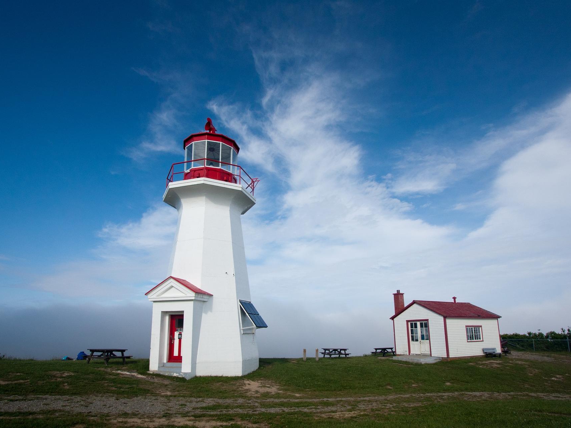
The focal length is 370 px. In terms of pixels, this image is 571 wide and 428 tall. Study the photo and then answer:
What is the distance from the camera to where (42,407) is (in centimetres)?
991

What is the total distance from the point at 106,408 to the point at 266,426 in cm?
450

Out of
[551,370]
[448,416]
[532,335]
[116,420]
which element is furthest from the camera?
[532,335]

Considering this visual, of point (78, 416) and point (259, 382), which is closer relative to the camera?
point (78, 416)

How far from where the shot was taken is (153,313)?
672 inches

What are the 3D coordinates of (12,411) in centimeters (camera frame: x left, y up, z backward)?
(670, -485, -936)

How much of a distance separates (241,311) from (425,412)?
9406 millimetres

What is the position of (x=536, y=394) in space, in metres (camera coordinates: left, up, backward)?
(-10.94, -7.89, -15.80)

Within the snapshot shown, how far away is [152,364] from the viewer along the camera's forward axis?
1639cm

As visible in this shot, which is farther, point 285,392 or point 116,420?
point 285,392

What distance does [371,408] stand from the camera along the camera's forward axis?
11.9 m

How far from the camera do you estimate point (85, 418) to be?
29.8 feet

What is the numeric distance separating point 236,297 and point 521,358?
21.0 m

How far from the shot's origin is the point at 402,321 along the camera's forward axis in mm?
26877

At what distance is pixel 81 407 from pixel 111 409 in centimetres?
79

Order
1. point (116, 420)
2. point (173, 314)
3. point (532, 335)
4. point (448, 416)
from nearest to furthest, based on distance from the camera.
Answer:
point (116, 420) < point (448, 416) < point (173, 314) < point (532, 335)

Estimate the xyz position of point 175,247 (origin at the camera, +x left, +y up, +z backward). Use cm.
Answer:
(549, -169, -1876)

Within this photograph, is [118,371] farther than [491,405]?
Yes

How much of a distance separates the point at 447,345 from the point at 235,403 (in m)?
16.8

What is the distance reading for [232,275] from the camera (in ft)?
59.9

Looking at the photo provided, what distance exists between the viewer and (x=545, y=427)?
31.7ft

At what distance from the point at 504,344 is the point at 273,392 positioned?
2533 cm

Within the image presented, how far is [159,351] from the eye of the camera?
650 inches
